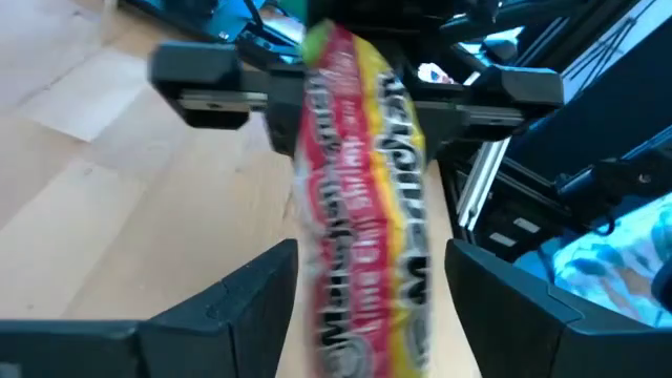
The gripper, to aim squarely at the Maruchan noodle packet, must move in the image up.
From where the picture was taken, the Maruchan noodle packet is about 0.11 m away.
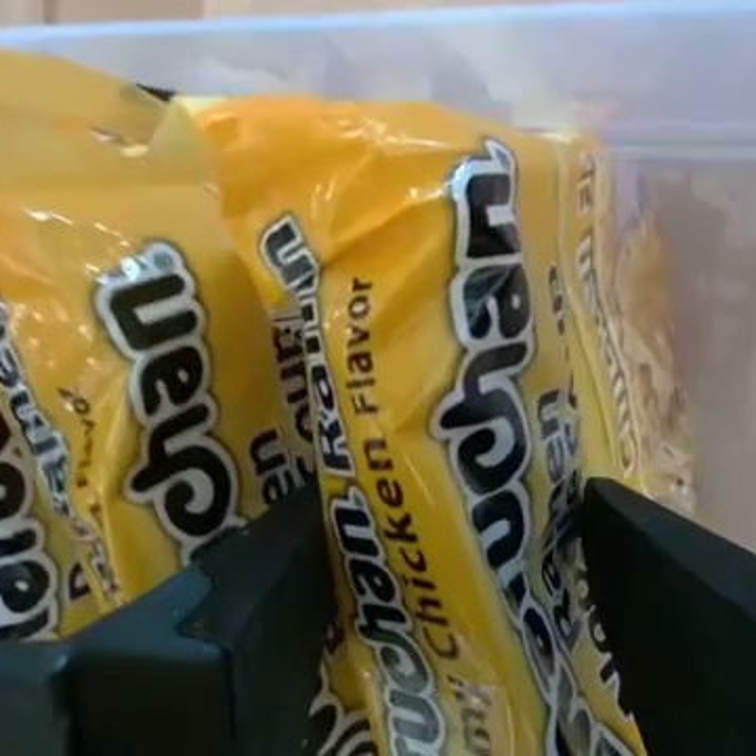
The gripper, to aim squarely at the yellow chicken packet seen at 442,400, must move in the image up.
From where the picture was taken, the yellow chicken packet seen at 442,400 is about 0.08 m away.
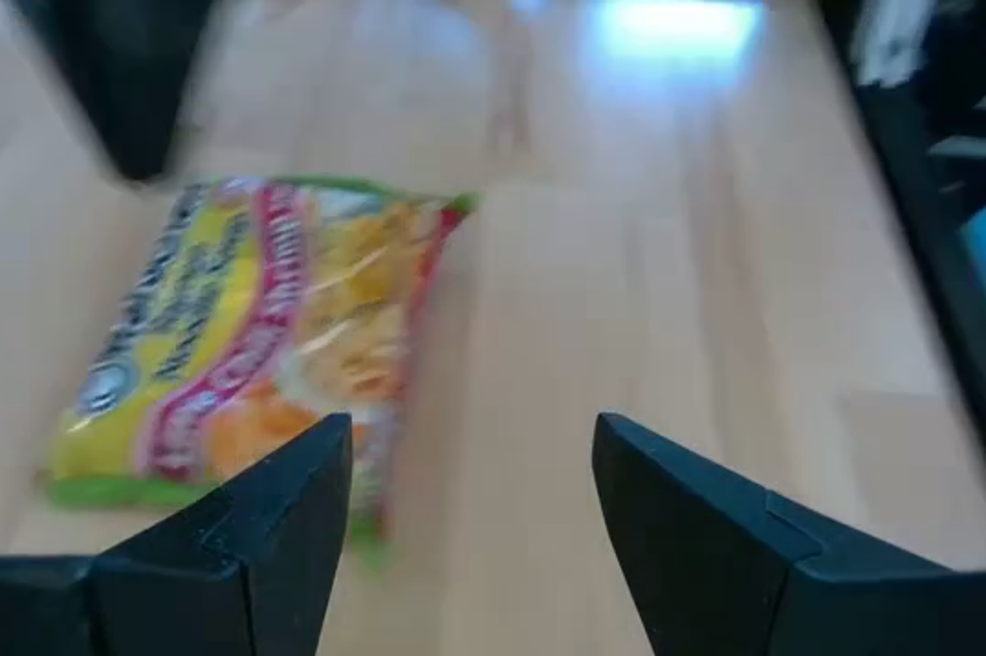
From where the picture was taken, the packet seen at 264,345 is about 0.19 m away.
